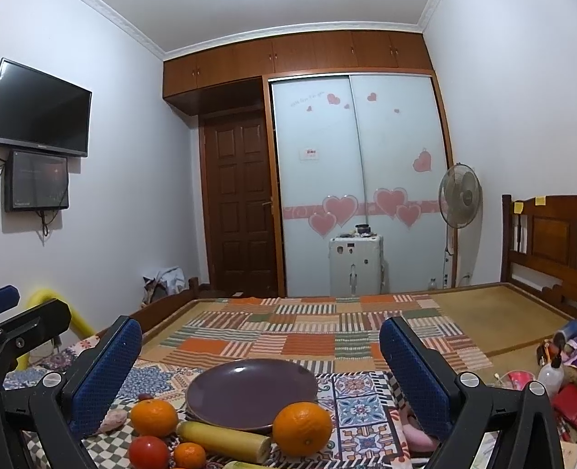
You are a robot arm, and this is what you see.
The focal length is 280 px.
Operator: Which is at a greater distance from the camera, the spot at (304, 50) or the bare purple plate near (251, 391)?
Robot: Between the spot at (304, 50) and the bare purple plate near (251, 391), the more distant from the lens is the spot at (304, 50).
Operator: Which is at a greater distance from the camera, the spot at (152, 466) or the spot at (459, 148)?
Robot: Between the spot at (152, 466) and the spot at (459, 148), the more distant from the lens is the spot at (459, 148).
Operator: Which is at a greater distance from the camera, the spot at (104, 268) or the spot at (51, 154)?
Robot: Between the spot at (104, 268) and the spot at (51, 154), the more distant from the lens is the spot at (104, 268).
Operator: Which is at a greater distance from the camera, the spot at (207, 216) or the spot at (361, 151)?
Robot: Between the spot at (207, 216) and the spot at (361, 151), the more distant from the lens is the spot at (207, 216).
Operator: Based on this photo, what's the distance between the bare purple plate near (251, 391) and the spot at (51, 154) (cm)?
Robot: A string stretched from the bare purple plate near (251, 391) to the spot at (51, 154) would measure 149 cm.
Operator: Distance of the spot at (104, 268) relative to the spot at (152, 466) (cm)?
Robot: distance from the spot at (152, 466) to the spot at (104, 268) is roughly 170 cm
